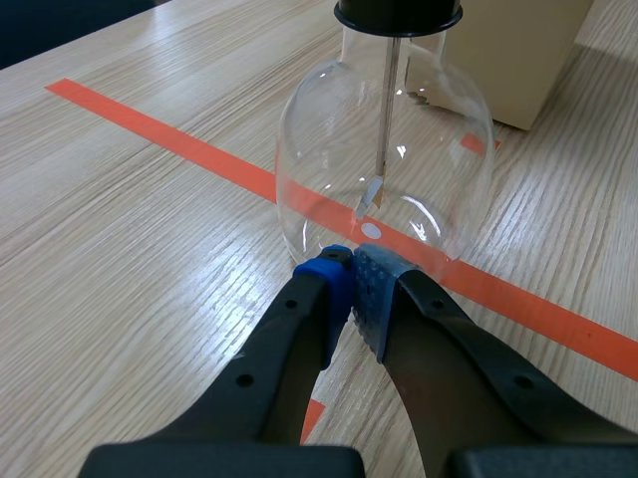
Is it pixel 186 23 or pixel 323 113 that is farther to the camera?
pixel 186 23

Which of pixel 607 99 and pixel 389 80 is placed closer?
pixel 389 80

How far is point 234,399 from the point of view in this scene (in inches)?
2.84

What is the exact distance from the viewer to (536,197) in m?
0.233

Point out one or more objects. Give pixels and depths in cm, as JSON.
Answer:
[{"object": "flask", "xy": [384, 169], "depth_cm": 14.1}]

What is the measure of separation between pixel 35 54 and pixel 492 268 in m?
0.449

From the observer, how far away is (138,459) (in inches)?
1.95

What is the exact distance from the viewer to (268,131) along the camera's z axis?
0.902ft

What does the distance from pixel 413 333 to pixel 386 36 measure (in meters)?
0.087

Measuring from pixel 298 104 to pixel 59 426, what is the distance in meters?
0.157

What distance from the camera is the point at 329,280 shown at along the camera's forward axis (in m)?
0.122

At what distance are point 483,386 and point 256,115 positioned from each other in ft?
0.849

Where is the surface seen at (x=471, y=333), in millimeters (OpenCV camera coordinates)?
(35, 20, 91)

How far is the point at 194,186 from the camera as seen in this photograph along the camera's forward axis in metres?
0.240

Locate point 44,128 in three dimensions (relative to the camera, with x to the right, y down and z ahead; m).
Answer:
(-0.201, -0.086, 0.281)

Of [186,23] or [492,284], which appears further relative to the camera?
[186,23]

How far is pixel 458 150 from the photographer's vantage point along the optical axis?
0.482ft

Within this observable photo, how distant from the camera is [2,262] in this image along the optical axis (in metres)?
0.203
